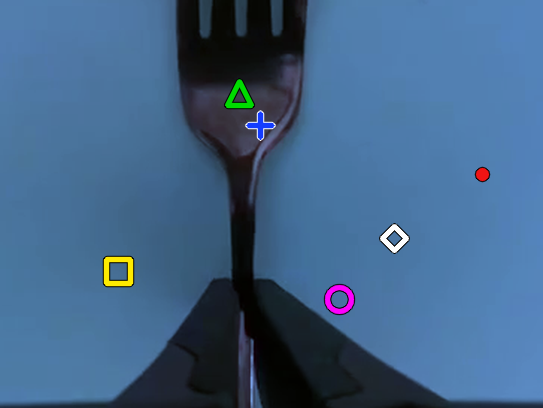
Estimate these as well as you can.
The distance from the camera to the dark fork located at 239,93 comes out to 4.2 inches.
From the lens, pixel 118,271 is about 4.4 inches away.
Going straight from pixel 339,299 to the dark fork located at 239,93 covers 2.2 inches.
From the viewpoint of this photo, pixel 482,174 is 4.8 inches away.
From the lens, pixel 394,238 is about 4.8 inches away.
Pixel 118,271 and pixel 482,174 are 3.5 inches apart.
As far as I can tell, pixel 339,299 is 4.8 inches from the camera.
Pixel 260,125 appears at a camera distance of 4.2 inches.
